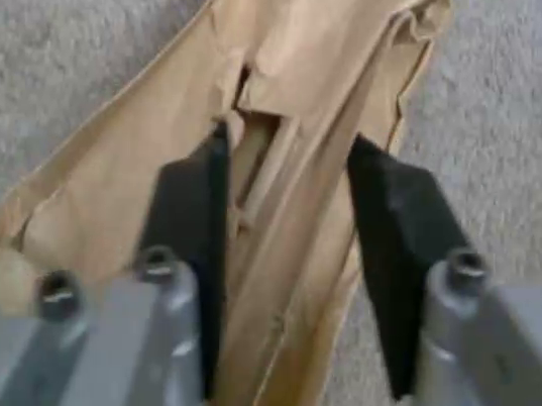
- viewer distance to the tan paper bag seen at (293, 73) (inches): 5.7
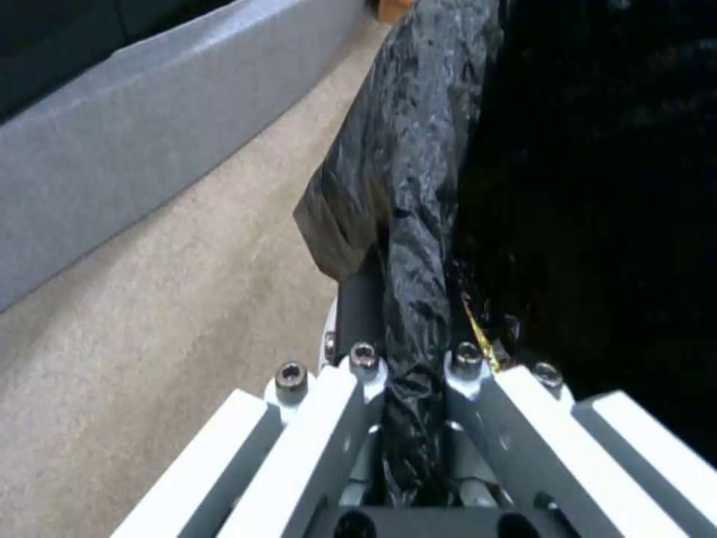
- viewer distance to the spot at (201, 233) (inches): 22.6
